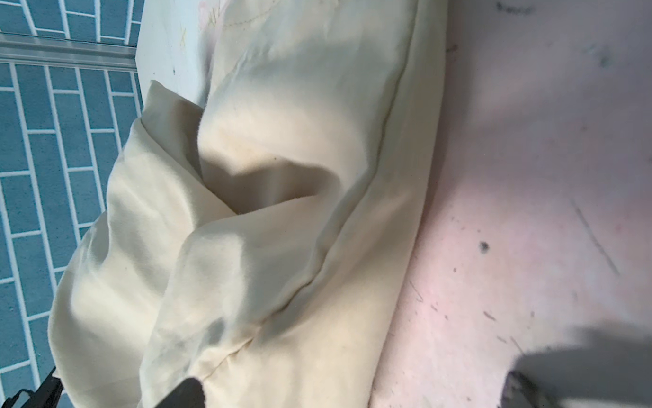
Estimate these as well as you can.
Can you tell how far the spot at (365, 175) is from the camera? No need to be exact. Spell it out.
ten centimetres
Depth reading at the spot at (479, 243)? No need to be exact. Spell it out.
nine centimetres
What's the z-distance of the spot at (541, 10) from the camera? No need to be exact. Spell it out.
seven centimetres
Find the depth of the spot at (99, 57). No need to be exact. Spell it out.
fifty-nine centimetres
